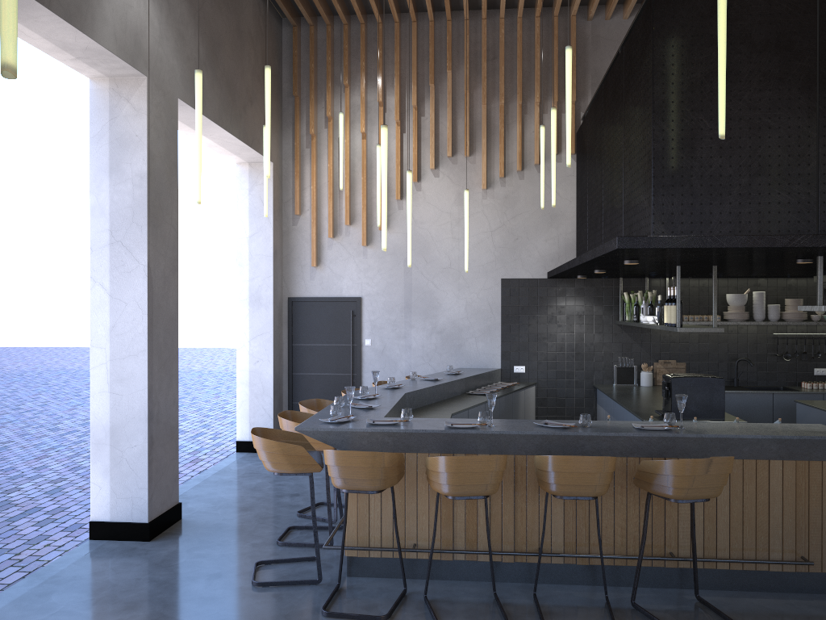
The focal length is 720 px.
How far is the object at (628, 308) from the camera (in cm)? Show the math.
Opposite edges: (627, 292), (630, 321)
Physical span ≈ 36.7 cm
Span in the image = √((630 - 627)² + (321 - 292)²) = 29 px
Depth = focal length × physical span / span in the image = 720 × 36.7 / 29 = 911.2 cm
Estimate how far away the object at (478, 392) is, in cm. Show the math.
Opposite edges: (468, 392), (494, 391)
Physical span ≈ 29.9 cm
Span in the image = √((494 - 468)² + (392 - 391)²) = 26 px
Depth = focal length × physical span / span in the image = 720 × 29.9 / 26 = 828.0 cm
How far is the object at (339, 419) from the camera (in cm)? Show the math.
Opposite edges: (321, 421), (356, 417)
Physical span ≈ 25.7 cm
Span in the image = √((356 - 321)² + (421 - 417)²) = 35 px
Depth = focal length × physical span / span in the image = 720 × 25.7 / 35 = 528.7 cm
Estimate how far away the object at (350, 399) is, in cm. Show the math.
Opposite edges: (350, 386), (350, 415)
Physical span ≈ 22.4 cm
Span in the image = 415 - 386 = 29 px
Depth = focal length × physical span / span in the image = 720 × 22.4 / 29 = 556.1 cm
